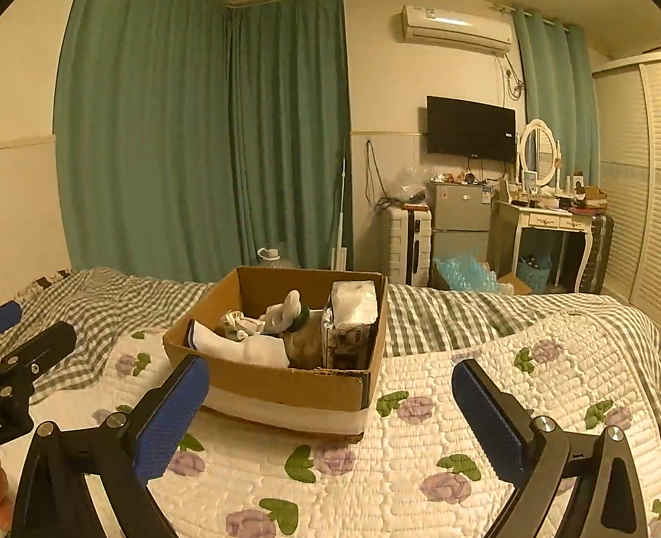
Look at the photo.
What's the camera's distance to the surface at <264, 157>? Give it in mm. 2096 mm
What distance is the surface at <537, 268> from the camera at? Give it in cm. 168.7 cm
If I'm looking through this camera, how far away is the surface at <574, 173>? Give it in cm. 172.3 cm
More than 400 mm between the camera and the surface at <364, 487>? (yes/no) no
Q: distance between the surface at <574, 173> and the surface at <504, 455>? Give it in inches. 106.6 in
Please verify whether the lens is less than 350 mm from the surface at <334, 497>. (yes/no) yes
